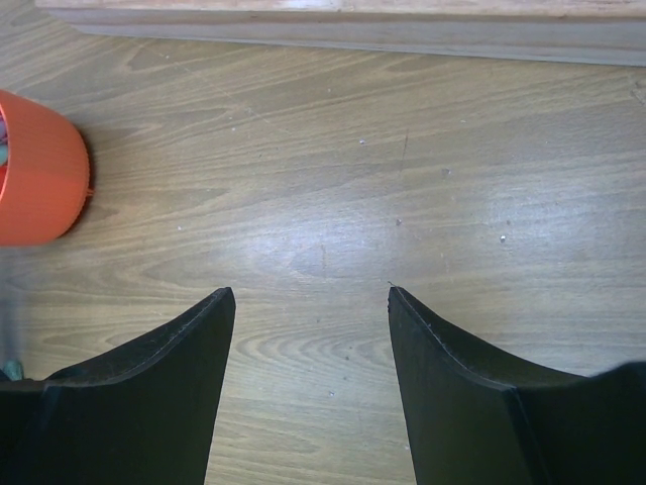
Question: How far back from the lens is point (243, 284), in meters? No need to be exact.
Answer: The camera is 0.34 m from point (243, 284).

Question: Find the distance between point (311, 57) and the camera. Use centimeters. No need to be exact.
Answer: Somewhere near 32 cm.

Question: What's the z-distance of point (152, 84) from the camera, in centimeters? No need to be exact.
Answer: It's roughly 39 cm from the lens.

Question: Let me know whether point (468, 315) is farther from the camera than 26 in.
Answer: No.

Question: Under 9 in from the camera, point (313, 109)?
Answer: No.

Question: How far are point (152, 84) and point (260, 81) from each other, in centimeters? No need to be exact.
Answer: My estimate is 13 cm.

